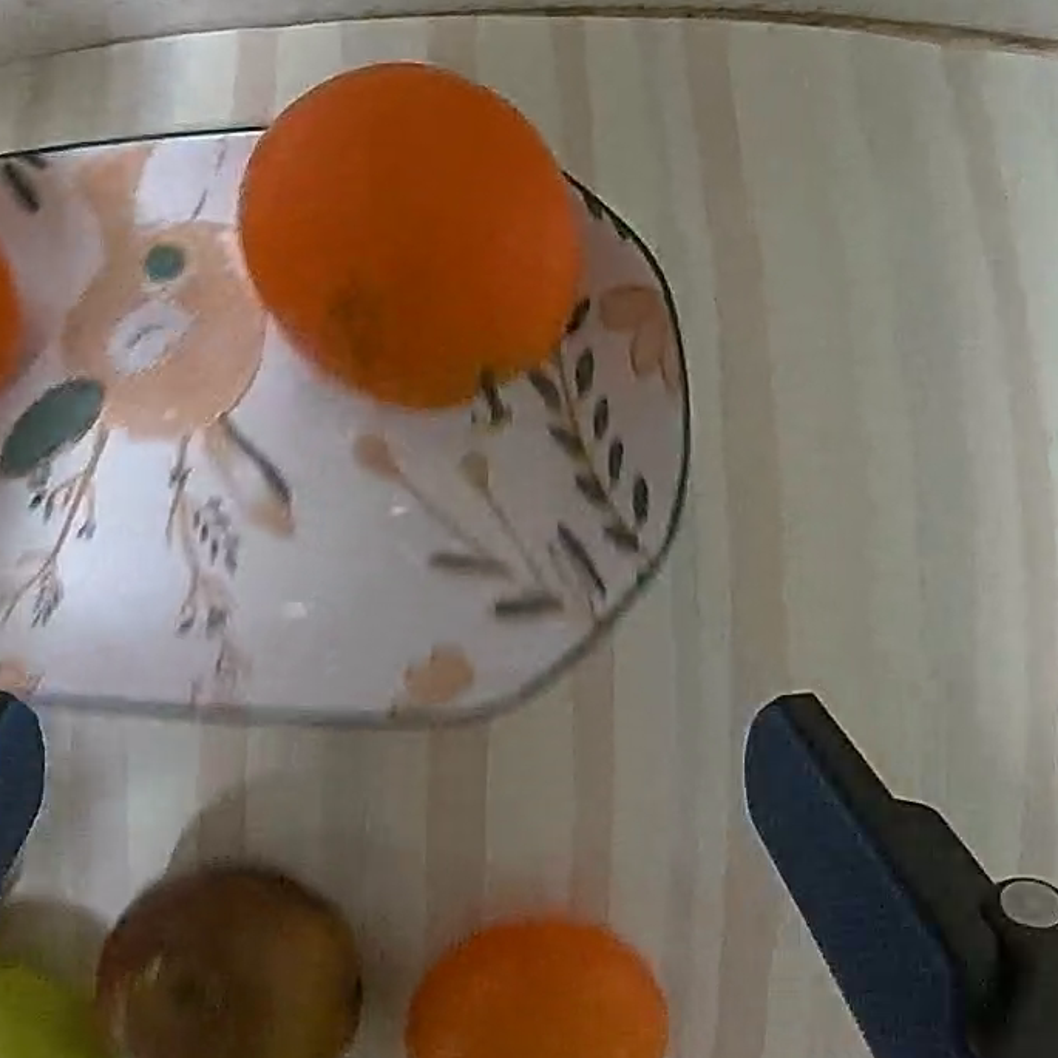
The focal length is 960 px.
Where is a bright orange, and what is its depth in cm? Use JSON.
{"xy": [410, 217], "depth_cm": 19.6}
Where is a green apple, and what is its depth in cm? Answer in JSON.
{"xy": [14, 1054], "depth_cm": 19.9}
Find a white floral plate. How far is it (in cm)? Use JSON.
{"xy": [169, 516], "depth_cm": 26.2}
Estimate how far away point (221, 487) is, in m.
0.26
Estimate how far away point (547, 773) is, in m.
0.24
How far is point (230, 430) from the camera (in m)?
0.27
